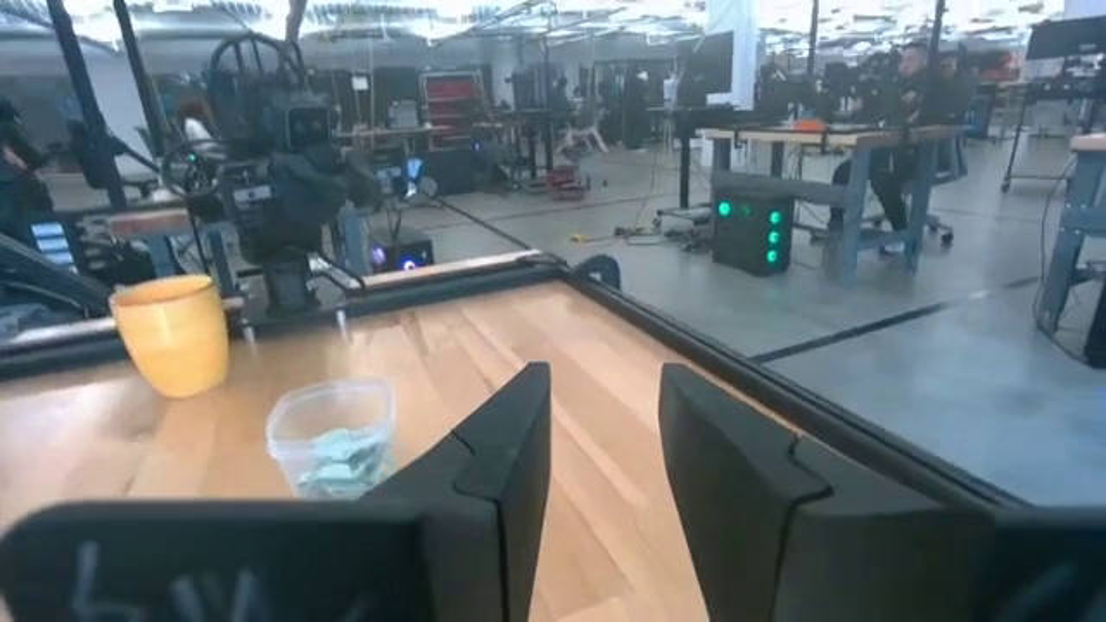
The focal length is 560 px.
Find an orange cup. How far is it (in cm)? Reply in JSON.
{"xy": [166, 311], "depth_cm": 50.2}
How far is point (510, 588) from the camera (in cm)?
6.6
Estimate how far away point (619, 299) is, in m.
0.694
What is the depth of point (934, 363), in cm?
241.8
